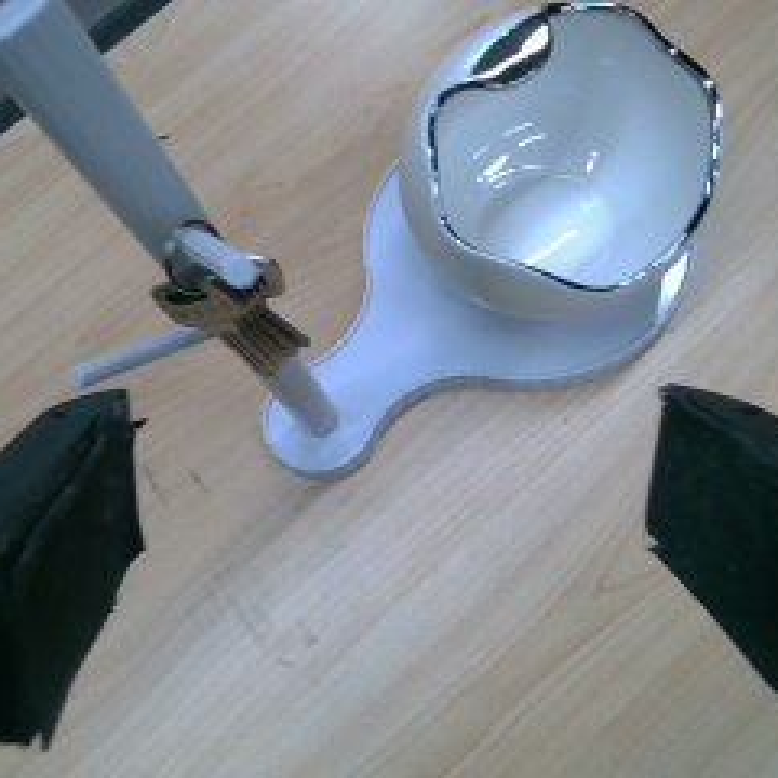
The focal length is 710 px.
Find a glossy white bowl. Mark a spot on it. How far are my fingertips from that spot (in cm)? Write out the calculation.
Where the fingertips would meet: pixel (381, 436), depth ≈ 11.4 cm
Glossy white bowl: pixel (562, 144), depth ≈ 35.5 cm
Ahead = object depth - fingertip depth = 35.5 - 11.4 = 24.1 cm
Right of the fingertips ≈ 11.2 cm
Down from the fingertips ≈ -13.2 cm
Straight-line distance = √(ahead² + right² + down²) = √(24.1² + 11.2² + (-13.2)²) = 29.7 cm
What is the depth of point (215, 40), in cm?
47.8
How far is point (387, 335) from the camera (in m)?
0.36
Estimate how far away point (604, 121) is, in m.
0.34
